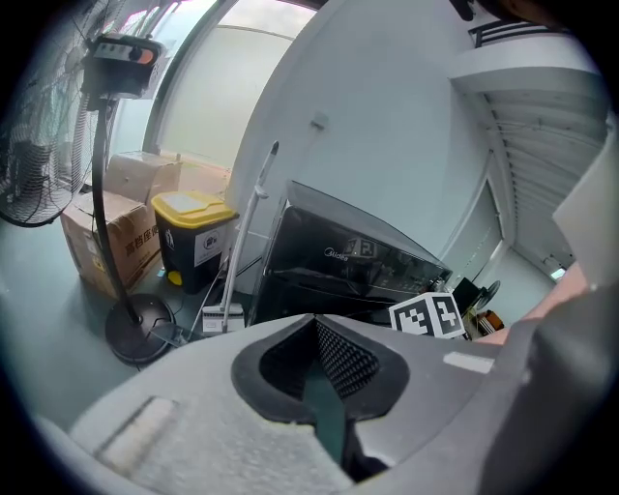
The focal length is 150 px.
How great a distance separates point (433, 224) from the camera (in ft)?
4.133

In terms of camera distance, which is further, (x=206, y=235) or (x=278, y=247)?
(x=206, y=235)

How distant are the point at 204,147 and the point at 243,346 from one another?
1428mm

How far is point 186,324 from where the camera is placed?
62.1 cm

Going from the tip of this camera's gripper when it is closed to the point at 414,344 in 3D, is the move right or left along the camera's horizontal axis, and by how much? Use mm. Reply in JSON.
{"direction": "right", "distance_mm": 47}

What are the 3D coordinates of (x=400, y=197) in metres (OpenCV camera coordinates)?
(0.729, -0.380, 1.040)

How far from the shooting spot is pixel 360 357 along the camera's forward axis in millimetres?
64

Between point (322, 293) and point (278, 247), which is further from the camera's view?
point (322, 293)

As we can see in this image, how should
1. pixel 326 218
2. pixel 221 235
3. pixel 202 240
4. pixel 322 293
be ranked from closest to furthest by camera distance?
pixel 326 218 → pixel 322 293 → pixel 202 240 → pixel 221 235

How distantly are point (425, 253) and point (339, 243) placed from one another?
0.361 metres

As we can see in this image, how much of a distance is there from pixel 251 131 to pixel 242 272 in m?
0.875

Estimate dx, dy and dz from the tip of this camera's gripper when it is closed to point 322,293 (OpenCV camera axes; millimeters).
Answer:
(17, 46, 179)

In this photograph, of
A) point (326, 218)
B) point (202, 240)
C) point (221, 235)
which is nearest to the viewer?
point (326, 218)

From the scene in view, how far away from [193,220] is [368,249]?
0.740m

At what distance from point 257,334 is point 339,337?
50mm

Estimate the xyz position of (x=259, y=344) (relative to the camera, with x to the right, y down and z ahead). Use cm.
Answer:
(-2.7, 5.4, 6.7)

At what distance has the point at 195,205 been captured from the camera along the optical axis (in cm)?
66.0

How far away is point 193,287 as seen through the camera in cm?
77.1

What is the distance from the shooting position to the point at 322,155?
2.688ft

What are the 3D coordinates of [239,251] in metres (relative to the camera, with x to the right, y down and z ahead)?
(-0.257, 0.026, 0.499)

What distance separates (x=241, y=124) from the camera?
853 millimetres

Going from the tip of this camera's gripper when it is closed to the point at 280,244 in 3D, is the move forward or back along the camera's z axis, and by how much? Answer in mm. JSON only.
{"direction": "forward", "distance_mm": 120}

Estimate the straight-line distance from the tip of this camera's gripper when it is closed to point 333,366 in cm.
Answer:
4.2

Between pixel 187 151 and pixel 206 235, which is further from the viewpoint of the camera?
pixel 187 151

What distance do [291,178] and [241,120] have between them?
0.661 meters

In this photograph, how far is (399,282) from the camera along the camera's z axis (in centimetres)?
30.7

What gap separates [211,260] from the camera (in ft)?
2.759
